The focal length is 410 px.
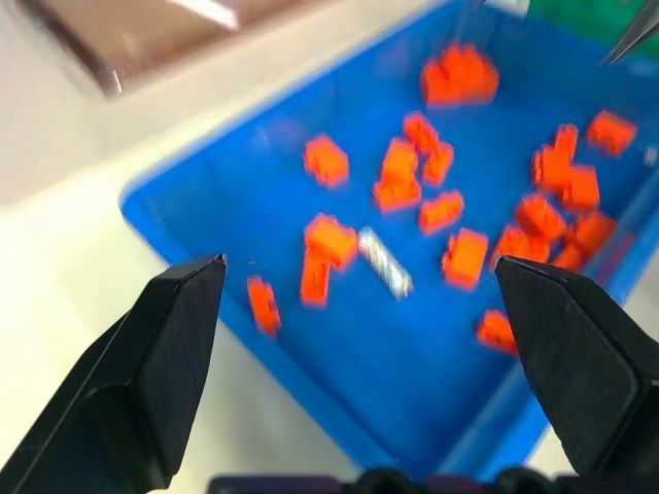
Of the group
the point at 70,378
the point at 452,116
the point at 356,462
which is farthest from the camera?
the point at 452,116

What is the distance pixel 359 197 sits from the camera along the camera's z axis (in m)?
0.288

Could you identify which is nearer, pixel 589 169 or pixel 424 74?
pixel 589 169

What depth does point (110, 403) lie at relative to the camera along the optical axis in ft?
0.193

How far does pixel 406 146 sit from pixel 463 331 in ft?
0.466

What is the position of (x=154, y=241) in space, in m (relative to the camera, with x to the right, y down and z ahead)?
(-0.088, -0.005, 0.205)

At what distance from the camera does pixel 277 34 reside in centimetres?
40.9

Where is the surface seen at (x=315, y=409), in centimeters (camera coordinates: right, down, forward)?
(-0.5, 6.2, 15.8)

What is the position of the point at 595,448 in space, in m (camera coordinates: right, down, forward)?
(0.045, 0.033, 0.068)

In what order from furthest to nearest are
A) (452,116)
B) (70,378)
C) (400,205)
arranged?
(452,116)
(400,205)
(70,378)

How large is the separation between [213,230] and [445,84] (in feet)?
0.738

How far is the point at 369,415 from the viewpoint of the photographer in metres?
0.209

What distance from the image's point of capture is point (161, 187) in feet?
0.760

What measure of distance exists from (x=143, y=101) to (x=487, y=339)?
13.22 inches

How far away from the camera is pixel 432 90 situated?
0.338 m

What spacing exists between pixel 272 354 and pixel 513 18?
1.121 feet

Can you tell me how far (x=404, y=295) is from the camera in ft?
0.806

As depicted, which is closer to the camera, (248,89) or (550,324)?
(550,324)

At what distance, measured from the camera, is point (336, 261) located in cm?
25.4

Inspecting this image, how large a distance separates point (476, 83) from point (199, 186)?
0.797ft

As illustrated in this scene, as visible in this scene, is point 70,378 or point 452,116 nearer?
point 70,378

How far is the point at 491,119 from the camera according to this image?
333 millimetres

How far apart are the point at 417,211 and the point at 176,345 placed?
9.08 inches
